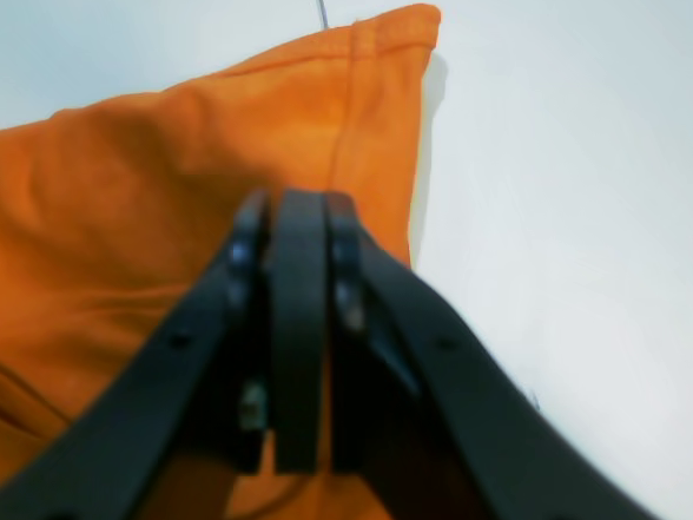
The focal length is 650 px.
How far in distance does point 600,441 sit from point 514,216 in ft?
0.216

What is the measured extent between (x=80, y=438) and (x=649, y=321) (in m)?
0.156

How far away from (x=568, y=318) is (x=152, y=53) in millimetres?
145

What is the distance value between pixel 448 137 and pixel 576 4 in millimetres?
49

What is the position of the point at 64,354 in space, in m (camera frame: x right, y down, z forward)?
(-0.073, 0.024, 0.161)

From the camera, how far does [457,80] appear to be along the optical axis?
187 mm

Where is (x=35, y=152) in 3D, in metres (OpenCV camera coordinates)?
(-0.081, -0.028, 0.166)

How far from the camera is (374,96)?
6.38 inches

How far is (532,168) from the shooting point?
0.184 m

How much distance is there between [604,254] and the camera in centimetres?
18.0

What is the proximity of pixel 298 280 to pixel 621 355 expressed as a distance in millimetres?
122

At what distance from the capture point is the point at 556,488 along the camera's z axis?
0.062 m

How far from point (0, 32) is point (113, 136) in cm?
7.6

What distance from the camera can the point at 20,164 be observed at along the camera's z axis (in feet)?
0.545

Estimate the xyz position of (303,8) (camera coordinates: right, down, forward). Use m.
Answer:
(-0.013, -0.073, 0.193)

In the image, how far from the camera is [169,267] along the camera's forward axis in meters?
0.163

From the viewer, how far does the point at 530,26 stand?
0.186m

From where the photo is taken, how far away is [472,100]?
0.187m
